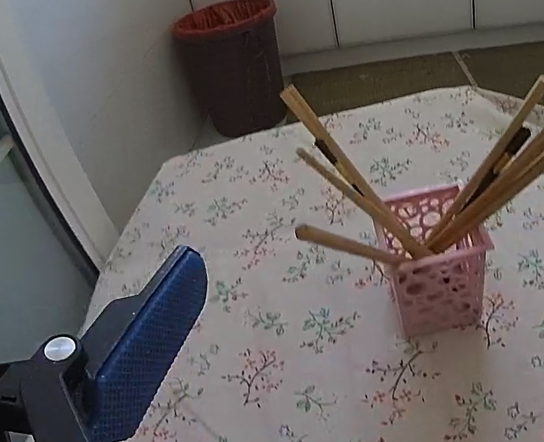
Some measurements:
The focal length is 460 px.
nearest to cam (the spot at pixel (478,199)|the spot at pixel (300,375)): the spot at pixel (478,199)
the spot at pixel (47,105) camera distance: 47.4 cm
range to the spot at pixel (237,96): 109.2 cm
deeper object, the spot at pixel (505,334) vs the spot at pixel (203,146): the spot at pixel (203,146)
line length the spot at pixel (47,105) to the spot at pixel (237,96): 66.8 cm
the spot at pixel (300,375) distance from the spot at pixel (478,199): 20.4 cm
